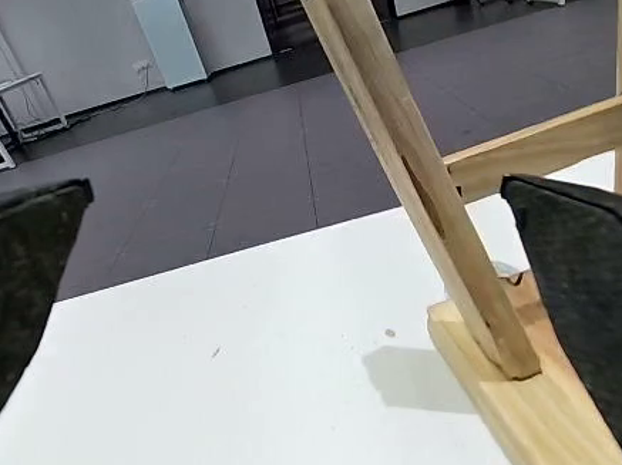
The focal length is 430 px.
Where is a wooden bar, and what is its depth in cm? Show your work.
Location: (555, 144)
Opposite edges: (540, 124), (556, 170)
Apparent span = sqrt((556 - 540)^2 + (170 - 124)^2) = 49 px
Real span ≈ 2.5 cm
Distance from the camera = focal length * real span / apparent span = 430 * 2.5 / 49 = 21.9 cm
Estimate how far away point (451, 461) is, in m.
0.226
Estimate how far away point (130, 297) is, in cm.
43.9
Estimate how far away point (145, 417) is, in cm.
30.7
